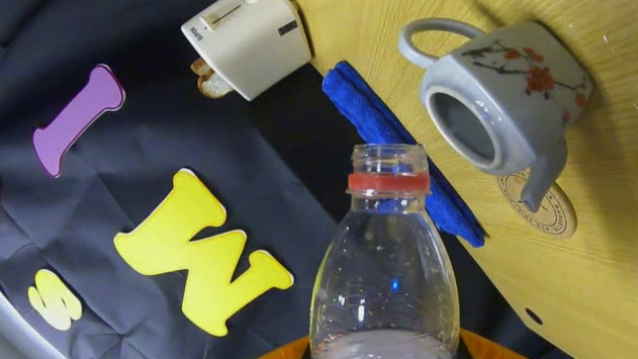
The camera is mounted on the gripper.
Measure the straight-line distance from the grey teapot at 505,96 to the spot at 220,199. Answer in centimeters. 57.5
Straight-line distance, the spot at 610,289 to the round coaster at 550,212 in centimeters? 11.2
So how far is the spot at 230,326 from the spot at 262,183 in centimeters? 37.0
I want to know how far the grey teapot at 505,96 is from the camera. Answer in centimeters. 10.0
